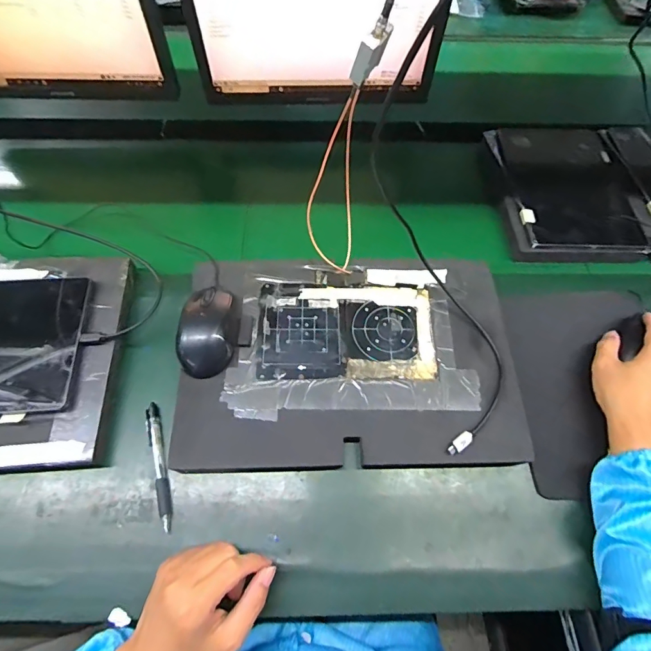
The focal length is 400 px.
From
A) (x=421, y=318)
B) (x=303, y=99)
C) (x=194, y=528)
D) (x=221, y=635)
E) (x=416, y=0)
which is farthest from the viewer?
(x=303, y=99)

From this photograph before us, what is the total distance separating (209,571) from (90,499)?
0.17m

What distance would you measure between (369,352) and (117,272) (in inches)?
13.19

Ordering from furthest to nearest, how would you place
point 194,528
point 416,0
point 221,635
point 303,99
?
point 303,99
point 416,0
point 194,528
point 221,635

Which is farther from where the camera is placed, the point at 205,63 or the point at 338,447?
the point at 205,63

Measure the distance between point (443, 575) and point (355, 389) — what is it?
201 millimetres

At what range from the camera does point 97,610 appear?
1.227ft

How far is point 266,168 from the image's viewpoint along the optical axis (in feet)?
2.69

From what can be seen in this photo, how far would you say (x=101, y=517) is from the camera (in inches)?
16.07

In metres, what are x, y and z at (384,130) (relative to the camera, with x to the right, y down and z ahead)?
(0.119, -0.394, 0.809)

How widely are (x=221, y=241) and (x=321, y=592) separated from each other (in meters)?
0.50

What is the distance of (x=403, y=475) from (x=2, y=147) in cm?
82.6

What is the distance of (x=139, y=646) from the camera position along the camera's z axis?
13.14 inches

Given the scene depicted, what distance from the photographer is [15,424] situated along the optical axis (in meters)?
0.41

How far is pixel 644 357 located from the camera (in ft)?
1.45

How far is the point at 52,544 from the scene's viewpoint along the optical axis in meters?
0.39

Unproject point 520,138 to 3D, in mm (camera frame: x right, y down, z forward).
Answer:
(318, -303, 650)

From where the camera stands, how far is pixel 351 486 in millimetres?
433

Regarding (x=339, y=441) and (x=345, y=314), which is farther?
(x=345, y=314)

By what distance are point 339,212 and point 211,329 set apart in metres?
0.25

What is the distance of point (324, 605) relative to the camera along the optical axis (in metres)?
0.38

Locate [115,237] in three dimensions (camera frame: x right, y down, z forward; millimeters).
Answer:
(-318, -133, 605)

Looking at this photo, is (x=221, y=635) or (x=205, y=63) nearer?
(x=221, y=635)
